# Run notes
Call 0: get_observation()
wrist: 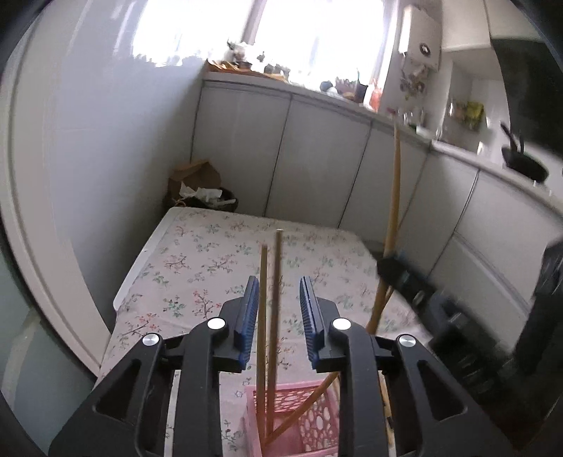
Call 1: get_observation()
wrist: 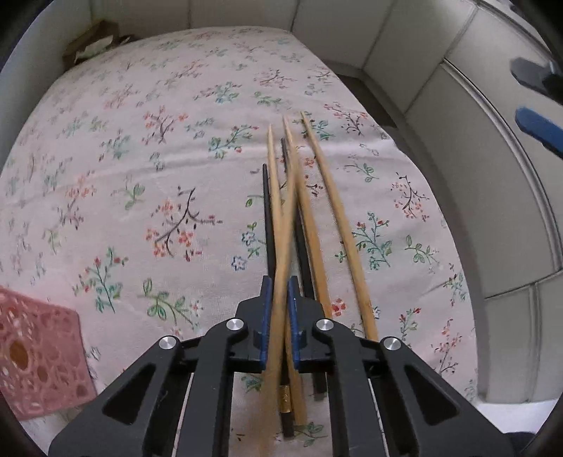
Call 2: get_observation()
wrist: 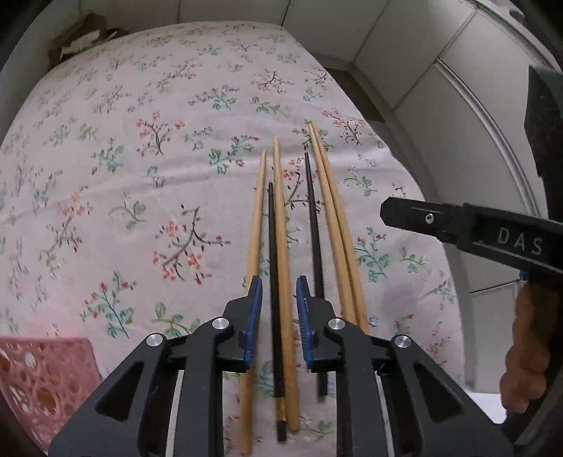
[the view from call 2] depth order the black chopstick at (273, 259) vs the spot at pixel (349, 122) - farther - the spot at pixel (349, 122)
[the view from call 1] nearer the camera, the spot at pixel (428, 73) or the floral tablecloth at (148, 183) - the floral tablecloth at (148, 183)
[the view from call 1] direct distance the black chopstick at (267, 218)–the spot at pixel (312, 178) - 0.053m
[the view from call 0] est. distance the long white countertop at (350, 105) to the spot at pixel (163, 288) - 0.974m
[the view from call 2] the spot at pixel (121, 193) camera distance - 0.135m
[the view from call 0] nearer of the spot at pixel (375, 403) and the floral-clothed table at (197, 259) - the spot at pixel (375, 403)
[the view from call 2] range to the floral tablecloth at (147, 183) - 0.144m
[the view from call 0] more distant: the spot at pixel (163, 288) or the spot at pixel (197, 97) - the spot at pixel (197, 97)
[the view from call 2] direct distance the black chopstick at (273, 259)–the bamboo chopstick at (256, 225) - 0.027m
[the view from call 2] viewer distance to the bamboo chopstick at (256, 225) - 0.153m
